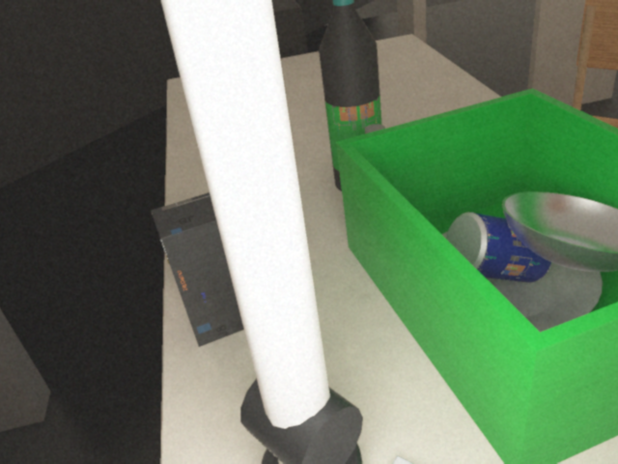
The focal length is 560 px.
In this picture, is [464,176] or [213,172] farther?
[464,176]

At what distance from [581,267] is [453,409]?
0.194 m

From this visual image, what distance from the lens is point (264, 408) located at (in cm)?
45.0

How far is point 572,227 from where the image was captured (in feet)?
2.152

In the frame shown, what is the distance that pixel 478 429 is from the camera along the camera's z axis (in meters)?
0.540

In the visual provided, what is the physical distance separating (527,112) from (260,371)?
574 millimetres

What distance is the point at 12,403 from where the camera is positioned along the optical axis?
64.28 inches

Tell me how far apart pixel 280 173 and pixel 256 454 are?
0.349 meters

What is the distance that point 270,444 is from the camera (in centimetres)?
44.5

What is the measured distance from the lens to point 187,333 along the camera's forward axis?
0.710 metres

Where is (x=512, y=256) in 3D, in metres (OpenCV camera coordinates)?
(0.232, 0.028, 0.627)

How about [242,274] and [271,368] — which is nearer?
[242,274]

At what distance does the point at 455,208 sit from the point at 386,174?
14.1 centimetres

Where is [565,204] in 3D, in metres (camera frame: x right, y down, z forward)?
(0.312, -0.034, 0.667)

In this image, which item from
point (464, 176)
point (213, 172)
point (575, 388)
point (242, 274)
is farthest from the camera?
point (464, 176)

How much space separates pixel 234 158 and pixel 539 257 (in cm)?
46.5

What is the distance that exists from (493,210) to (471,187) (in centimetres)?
5.6

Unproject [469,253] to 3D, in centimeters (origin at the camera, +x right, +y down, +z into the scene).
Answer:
(18.4, 2.5, 63.0)

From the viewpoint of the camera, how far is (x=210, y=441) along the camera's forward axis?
1.881 feet

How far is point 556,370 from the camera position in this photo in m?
0.419

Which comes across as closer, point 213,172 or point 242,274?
point 213,172

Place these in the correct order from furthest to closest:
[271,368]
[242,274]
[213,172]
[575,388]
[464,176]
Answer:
[464,176] → [575,388] → [271,368] → [242,274] → [213,172]

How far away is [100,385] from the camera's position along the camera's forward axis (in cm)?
178.5
